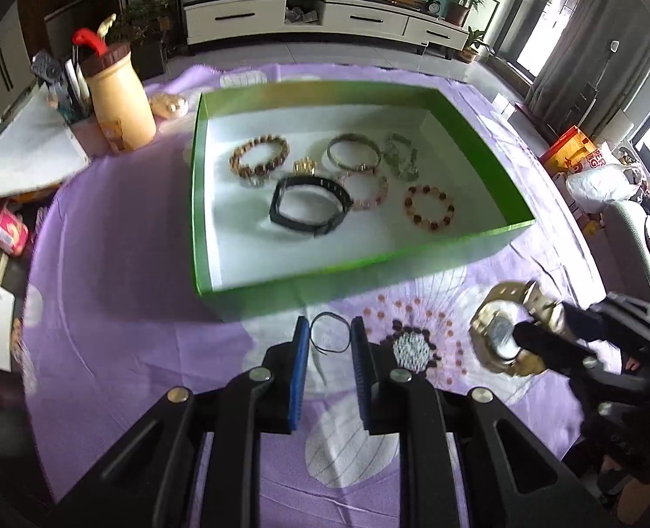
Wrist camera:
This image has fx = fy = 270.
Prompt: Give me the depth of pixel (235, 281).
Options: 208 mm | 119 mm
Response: 208 mm

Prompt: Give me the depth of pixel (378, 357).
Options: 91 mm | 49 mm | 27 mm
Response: 91 mm

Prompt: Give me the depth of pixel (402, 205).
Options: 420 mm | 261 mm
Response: 261 mm

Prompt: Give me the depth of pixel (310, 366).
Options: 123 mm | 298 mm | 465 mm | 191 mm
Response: 191 mm

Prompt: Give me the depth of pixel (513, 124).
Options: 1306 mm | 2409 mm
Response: 1306 mm

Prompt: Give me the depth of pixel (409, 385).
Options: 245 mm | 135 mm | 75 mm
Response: 75 mm

